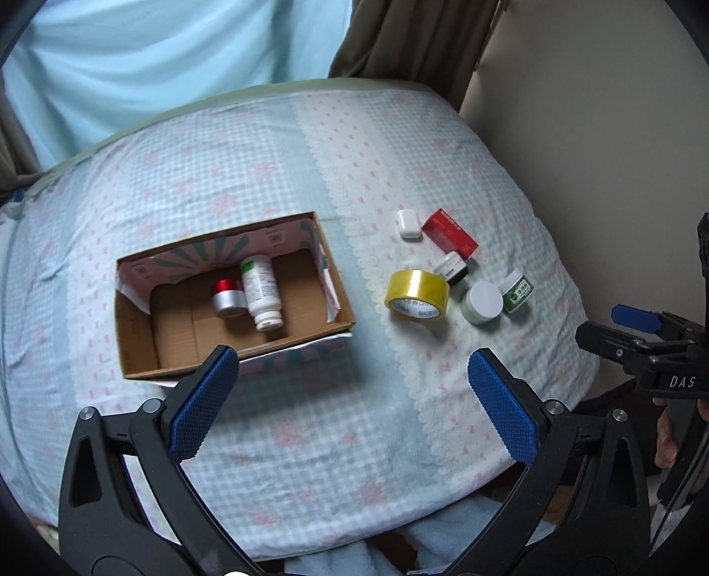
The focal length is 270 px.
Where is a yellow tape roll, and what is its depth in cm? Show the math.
Location: (417, 294)
Endpoints: (388, 287), (447, 302)
Size in the image = √((447 − 388)² + (302 − 287)²) = 61 px
True size ≈ 8.8 cm
Depth = focal length × true size / size in the image = 270 × 8.8 / 61 = 39.0 cm
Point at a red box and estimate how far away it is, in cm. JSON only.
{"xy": [442, 228], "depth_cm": 47.0}
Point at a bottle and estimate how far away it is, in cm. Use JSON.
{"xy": [257, 270], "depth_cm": 37.3}
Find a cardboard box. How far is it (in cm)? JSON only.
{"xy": [168, 327], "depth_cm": 35.1}
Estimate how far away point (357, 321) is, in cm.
42.1
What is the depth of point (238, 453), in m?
0.301
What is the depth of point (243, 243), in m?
0.362
